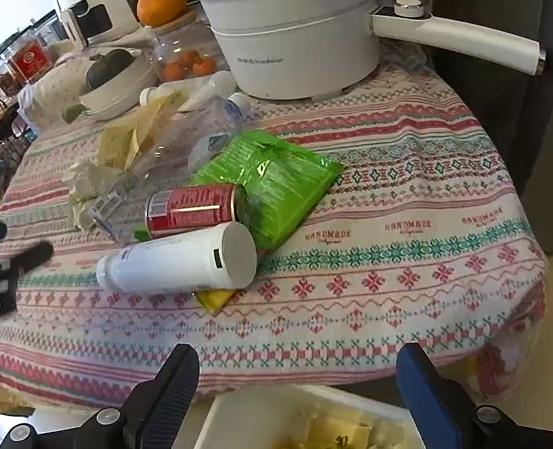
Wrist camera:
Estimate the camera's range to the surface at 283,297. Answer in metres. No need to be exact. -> 0.27
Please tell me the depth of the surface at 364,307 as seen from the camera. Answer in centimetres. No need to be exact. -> 24
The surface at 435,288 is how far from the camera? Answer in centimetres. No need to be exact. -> 23
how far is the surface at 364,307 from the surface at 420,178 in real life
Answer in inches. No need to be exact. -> 5
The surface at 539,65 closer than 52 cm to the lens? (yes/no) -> Yes
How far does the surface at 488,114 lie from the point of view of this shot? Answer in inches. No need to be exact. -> 18
